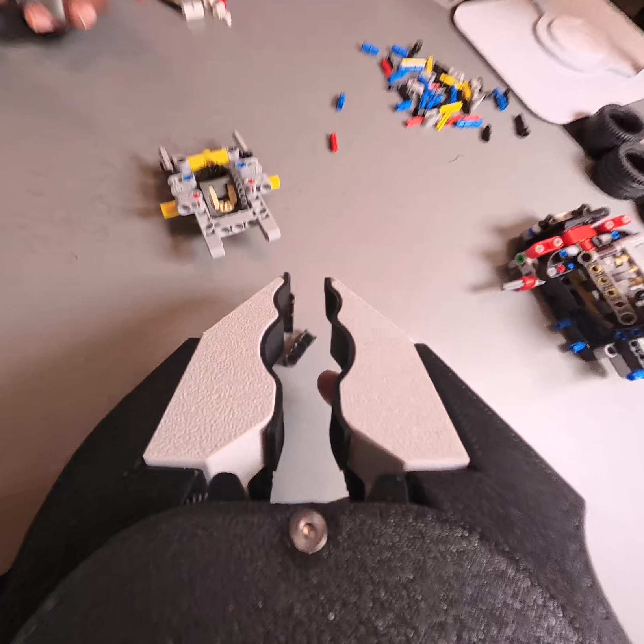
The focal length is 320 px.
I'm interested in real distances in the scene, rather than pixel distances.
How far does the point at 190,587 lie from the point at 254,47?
344 mm

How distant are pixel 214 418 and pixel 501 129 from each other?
330 mm

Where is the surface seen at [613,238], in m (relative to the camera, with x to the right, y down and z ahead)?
(0.193, -0.057, 0.217)

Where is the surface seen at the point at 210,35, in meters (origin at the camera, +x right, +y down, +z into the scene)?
(-0.094, -0.240, 0.251)

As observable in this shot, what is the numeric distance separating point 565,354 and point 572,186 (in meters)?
0.152

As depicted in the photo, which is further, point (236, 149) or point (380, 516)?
point (236, 149)

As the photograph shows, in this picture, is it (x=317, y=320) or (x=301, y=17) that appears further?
(x=301, y=17)

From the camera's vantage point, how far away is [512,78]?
294mm

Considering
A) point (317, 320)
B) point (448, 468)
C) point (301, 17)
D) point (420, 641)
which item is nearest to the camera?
point (420, 641)

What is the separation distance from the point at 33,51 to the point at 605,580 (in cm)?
48.7

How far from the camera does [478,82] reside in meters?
0.276

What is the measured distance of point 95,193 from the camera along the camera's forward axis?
0.626 ft

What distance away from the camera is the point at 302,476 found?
0.538ft

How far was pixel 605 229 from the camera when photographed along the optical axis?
220 millimetres

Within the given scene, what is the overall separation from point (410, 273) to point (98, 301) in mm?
189

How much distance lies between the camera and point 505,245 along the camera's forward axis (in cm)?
23.4

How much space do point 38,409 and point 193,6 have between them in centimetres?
32.1

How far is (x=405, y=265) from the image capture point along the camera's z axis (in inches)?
8.44

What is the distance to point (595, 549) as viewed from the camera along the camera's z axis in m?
0.178

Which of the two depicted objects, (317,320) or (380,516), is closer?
(380,516)

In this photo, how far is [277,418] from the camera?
0.074 m

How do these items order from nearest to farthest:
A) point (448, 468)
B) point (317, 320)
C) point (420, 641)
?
point (420, 641) → point (448, 468) → point (317, 320)

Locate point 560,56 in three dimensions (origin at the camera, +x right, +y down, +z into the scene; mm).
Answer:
(234, -263, 310)
